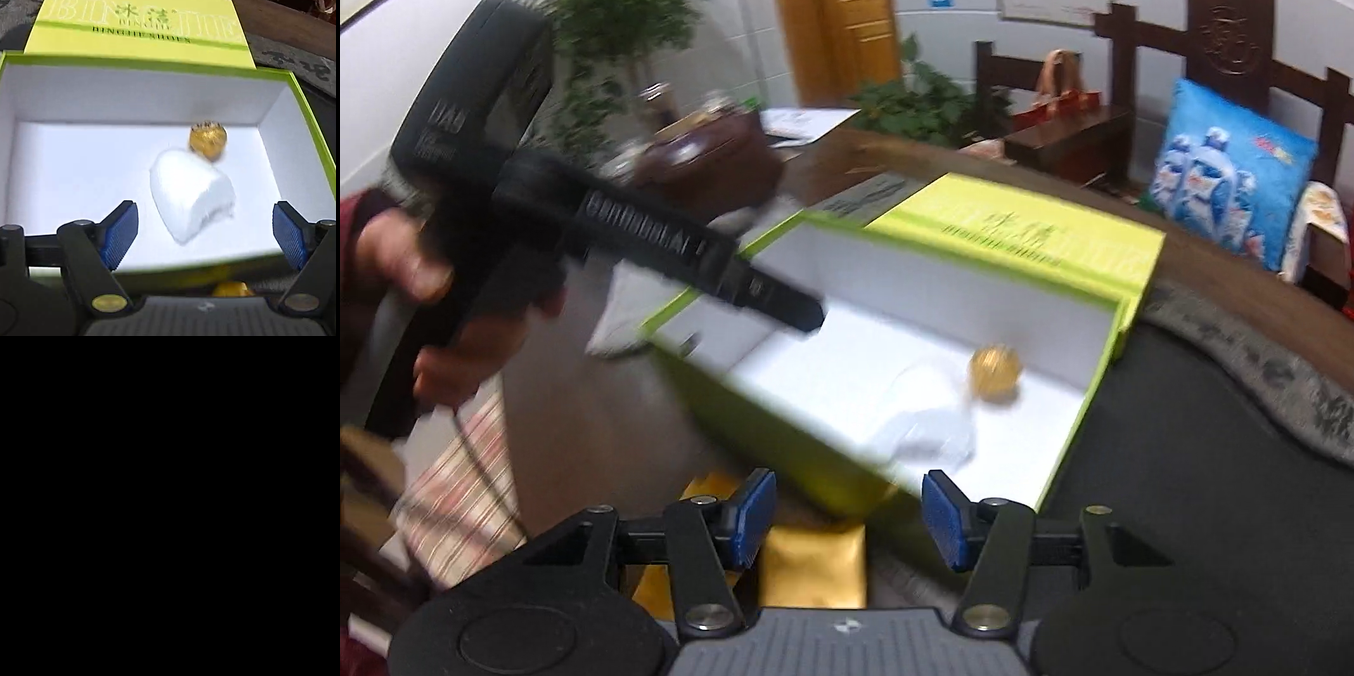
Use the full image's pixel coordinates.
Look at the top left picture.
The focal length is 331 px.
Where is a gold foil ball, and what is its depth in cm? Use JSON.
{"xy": [207, 141], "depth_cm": 33.5}
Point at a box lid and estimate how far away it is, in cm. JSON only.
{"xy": [137, 22], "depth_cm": 40.9}
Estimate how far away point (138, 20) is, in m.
0.412
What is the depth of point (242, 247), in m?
0.303
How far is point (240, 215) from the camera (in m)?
0.324
